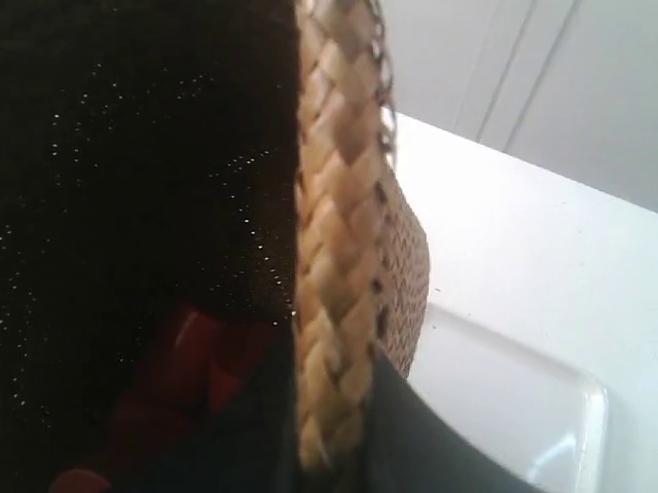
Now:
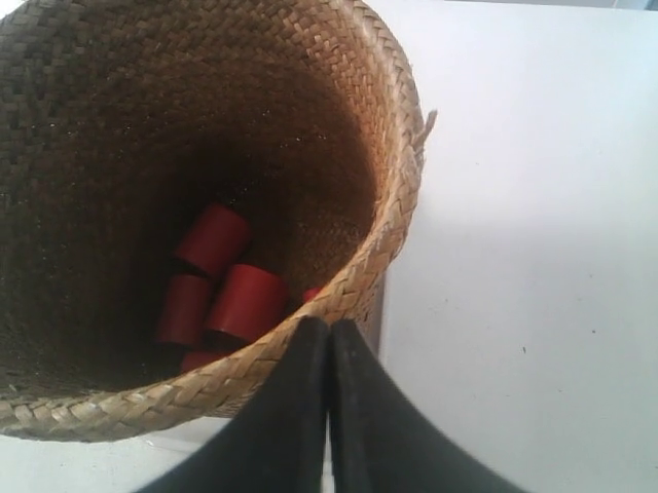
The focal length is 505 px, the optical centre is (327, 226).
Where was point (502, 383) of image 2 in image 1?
out of view
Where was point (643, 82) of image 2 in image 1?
out of view
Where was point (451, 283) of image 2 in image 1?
out of view
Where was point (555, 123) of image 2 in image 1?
out of view
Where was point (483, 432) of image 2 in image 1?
out of view
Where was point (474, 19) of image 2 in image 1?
out of view
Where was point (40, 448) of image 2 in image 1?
out of view
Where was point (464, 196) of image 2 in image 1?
out of view
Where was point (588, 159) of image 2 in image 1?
out of view
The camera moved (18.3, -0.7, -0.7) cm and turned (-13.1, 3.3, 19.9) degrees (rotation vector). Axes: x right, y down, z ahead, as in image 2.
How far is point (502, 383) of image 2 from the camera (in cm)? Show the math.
In image 1: out of view, so can't triangulate
Depth ≈ 40.6 cm
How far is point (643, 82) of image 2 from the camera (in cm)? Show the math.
In image 1: out of view, so can't triangulate
Depth ≈ 53.6 cm
